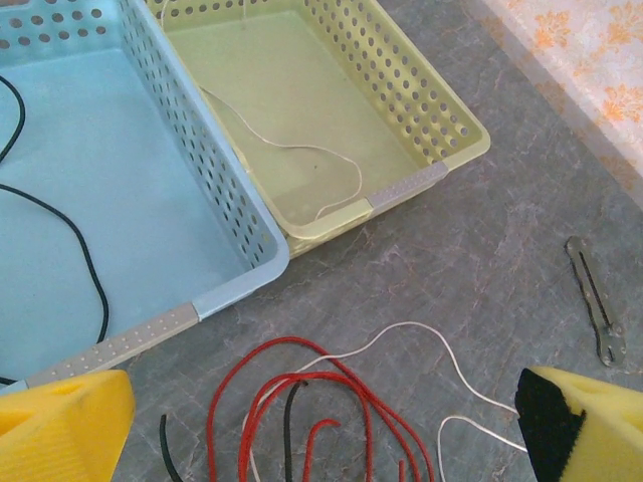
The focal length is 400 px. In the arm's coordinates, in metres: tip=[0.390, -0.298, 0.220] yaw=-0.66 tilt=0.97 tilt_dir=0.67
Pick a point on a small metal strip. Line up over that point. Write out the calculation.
Small metal strip: at (593, 301)
Where the gripper would land: (231, 425)
Error right in the picture ≈ 0.351 m
Error up in the picture ≈ 0.114 m
Picture right, in the arm's axes = (cos(yaw), sin(yaw)) = (cos(-0.66), sin(-0.66)) = (0.790, -0.613)
Picture up, in the arm's axes = (-sin(yaw), cos(yaw)) = (0.613, 0.790)
Move = error right × picture right + error up × picture up = 0.351 × (0.790, -0.613) + 0.114 × (0.613, 0.790) = (0.347, -0.125) m
Target = tip + move = (0.390, -0.298) + (0.347, -0.125) = (0.737, -0.423) m
Length of the move = √(0.347² + (-0.125)²) = 0.369 m
Lined up already (within 0.02 m)? 0.369 ≥ 0.02, so no
